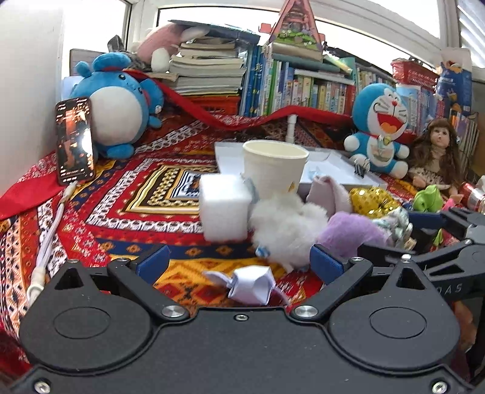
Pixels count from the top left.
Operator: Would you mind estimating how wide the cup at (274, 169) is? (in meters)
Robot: I'd estimate 0.065 meters.
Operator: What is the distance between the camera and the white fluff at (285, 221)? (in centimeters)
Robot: That's 20.9 centimeters.
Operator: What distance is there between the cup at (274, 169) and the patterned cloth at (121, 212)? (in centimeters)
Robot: Just about 20.4 centimeters.
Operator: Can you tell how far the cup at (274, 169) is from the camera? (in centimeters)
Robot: That's 22.9 centimeters.
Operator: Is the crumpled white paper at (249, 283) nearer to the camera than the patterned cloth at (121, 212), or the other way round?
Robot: The nearer one is the crumpled white paper.
